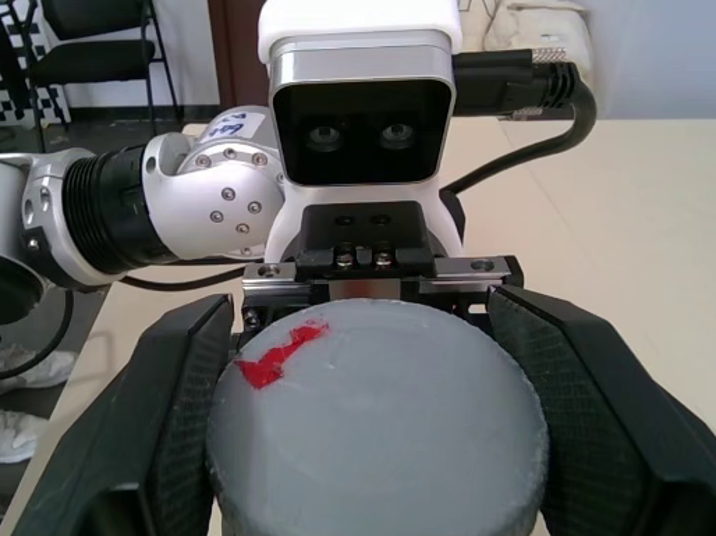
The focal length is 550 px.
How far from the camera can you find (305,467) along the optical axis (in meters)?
0.069

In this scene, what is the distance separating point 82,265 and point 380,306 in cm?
19.1

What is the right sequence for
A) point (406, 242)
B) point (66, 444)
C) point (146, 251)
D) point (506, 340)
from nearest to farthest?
point (66, 444), point (506, 340), point (406, 242), point (146, 251)

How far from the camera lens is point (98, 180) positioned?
8.95 inches

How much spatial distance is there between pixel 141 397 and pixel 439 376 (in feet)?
0.135

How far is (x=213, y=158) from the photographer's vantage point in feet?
0.721

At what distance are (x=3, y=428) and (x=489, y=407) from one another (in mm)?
1268

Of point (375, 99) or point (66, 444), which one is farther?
point (375, 99)

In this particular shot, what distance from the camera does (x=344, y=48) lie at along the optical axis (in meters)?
0.115

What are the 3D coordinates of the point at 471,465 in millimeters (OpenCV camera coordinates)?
(14, 25, 71)

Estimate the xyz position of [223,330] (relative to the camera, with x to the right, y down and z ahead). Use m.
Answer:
(-0.023, 0.010, 0.091)

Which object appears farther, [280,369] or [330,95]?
[330,95]

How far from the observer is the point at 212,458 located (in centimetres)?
7.3

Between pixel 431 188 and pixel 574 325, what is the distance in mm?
82

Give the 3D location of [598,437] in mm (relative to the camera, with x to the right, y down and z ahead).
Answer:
(28, 20, 68)

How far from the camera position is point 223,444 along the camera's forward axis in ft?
0.240

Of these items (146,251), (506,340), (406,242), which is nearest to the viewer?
(506,340)

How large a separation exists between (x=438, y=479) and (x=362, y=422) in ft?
0.039

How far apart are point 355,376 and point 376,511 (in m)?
0.020

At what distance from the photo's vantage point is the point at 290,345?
83 mm

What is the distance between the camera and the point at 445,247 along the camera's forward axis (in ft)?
0.571

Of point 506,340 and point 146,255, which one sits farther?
point 146,255

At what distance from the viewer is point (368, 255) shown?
5.66 inches
